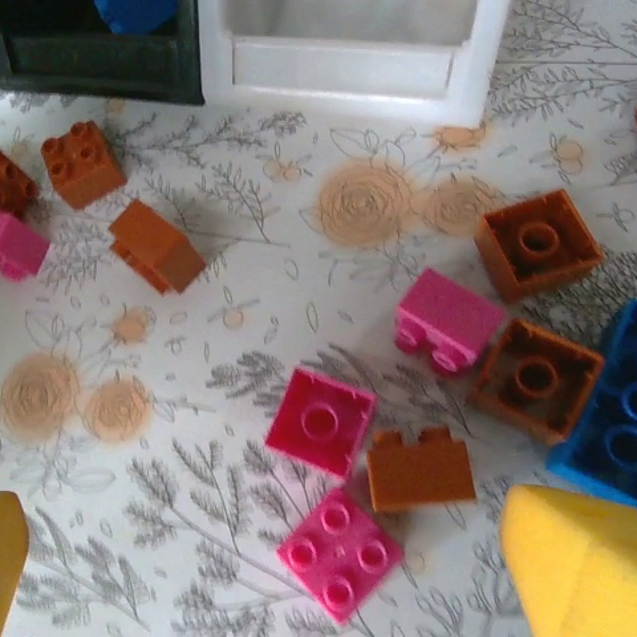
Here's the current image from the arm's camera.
Which is further into the scene, the white container near x=414, y=60 or the black container near x=45, y=45? the black container
Looking at the picture, what's the actual width of the pink lego near x=340, y=554 in inches? 1.2 in
Depth reading at the blue lego near x=617, y=457 in inches? 6.5 in
What's the spatial distance between the white container near x=414, y=60 and the blue lego near x=617, y=457 in inches? 6.3 in
